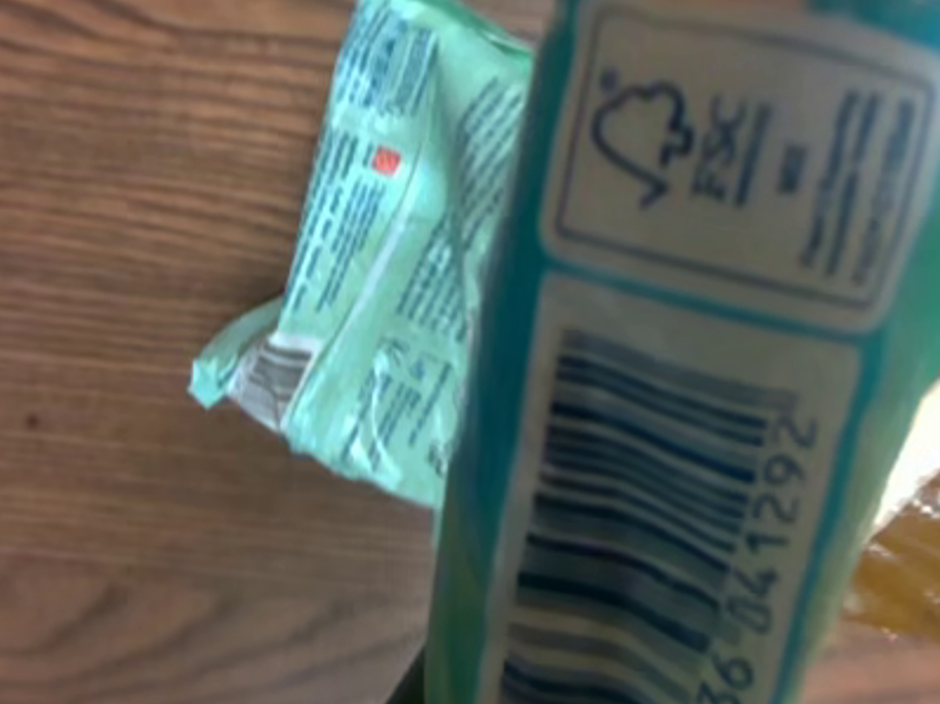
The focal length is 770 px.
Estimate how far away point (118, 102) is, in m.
0.19
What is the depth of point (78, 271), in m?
0.19
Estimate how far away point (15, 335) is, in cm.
19.6
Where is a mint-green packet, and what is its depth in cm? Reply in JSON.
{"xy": [335, 363], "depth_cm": 17.5}
